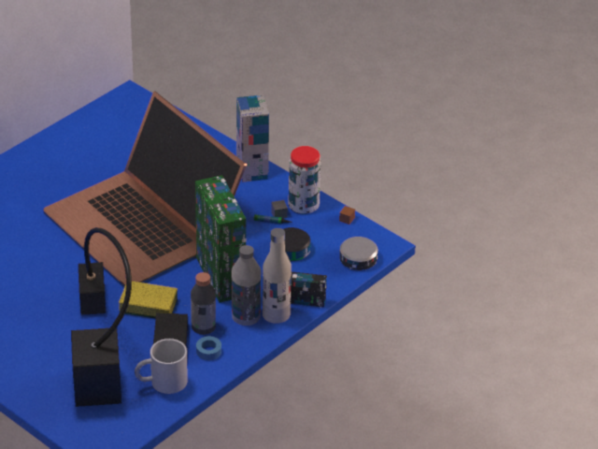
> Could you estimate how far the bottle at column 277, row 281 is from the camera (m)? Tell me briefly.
4.02 metres from the camera.
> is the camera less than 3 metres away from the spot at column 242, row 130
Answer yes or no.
no
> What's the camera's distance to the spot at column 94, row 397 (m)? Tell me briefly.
Close to 3.87 metres.
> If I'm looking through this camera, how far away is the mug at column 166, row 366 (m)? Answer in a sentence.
The camera is 3.87 metres from the mug at column 166, row 366.
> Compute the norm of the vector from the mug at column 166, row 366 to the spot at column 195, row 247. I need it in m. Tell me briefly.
Around 0.46 metres, point to point.
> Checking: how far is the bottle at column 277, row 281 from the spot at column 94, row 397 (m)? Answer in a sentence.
They're about 0.46 metres apart.
